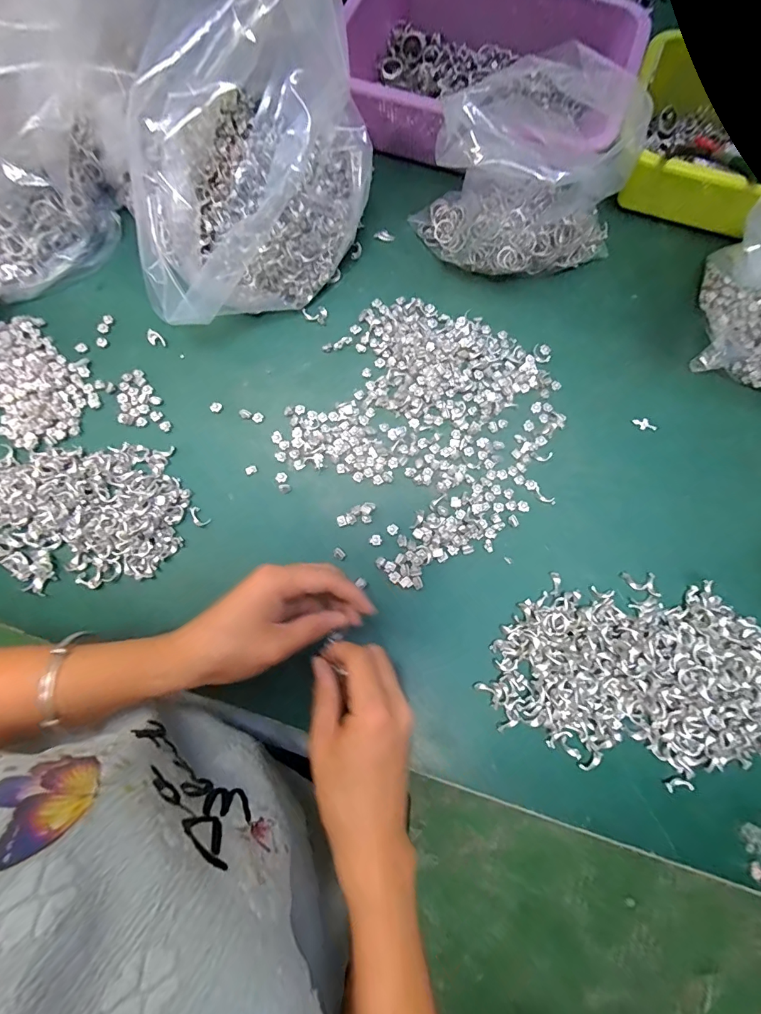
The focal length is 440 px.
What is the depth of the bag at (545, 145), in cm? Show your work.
Edge pixels: (571, 41), (505, 276)
Actual span ≈ 22.0 cm
Span in pixels = √((571 − 505)² + (276 − 41)²) = 244 px
Depth = focal length × actual span / span in pixels = 440 × 22.0 / 244 = 39.7 cm
